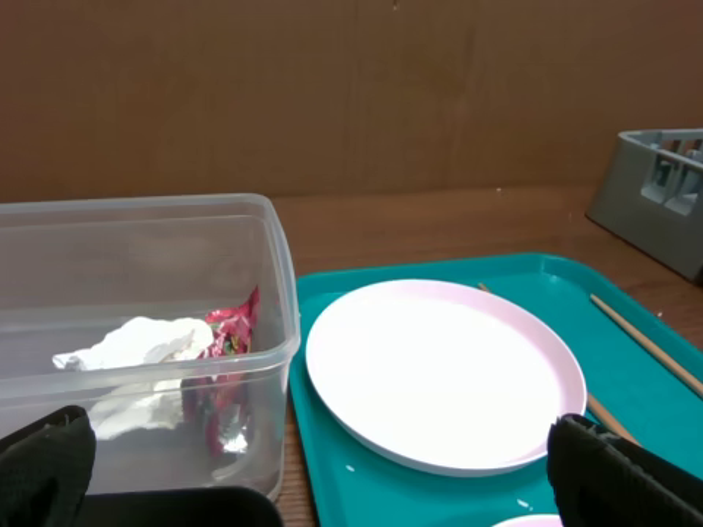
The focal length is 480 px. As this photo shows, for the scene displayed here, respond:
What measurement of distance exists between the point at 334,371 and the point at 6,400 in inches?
7.62

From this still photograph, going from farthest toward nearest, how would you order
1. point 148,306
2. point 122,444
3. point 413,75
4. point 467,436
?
point 413,75
point 148,306
point 467,436
point 122,444

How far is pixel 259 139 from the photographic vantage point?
577mm

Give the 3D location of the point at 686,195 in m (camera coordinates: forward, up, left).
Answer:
(0.495, 0.068, -0.336)

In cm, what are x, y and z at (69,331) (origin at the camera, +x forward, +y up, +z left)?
(35.6, -5.3, 22.0)

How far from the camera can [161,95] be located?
20.72 inches

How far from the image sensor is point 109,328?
14.31 inches

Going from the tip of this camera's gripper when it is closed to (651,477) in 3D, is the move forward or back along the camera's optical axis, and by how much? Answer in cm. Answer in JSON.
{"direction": "back", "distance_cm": 2.4}

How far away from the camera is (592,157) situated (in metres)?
0.70

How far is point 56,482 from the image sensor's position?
3.13 inches

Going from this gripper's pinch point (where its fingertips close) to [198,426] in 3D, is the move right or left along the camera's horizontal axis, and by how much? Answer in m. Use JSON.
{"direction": "left", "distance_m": 0.063}

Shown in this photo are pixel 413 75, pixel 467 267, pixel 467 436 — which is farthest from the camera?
pixel 413 75

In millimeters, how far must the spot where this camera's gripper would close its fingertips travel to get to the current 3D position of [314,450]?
191

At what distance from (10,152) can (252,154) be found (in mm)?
276

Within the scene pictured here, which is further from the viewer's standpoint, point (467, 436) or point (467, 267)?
point (467, 267)

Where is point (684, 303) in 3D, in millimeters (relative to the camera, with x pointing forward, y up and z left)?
(456, -37, -308)

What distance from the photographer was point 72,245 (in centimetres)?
33.4

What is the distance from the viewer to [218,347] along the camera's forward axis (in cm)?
28.5

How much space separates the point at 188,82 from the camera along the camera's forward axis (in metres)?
0.53

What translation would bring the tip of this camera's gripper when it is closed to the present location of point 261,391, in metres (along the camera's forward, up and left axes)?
(0.115, -0.023, 0.034)

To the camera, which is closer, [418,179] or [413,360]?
[413,360]

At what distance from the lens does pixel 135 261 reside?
0.35m

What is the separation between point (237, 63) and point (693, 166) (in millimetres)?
480

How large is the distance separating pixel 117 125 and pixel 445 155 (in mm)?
411

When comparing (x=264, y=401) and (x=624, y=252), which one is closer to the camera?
(x=264, y=401)

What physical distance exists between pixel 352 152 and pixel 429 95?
4.65 inches

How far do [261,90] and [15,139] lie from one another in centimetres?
28.5
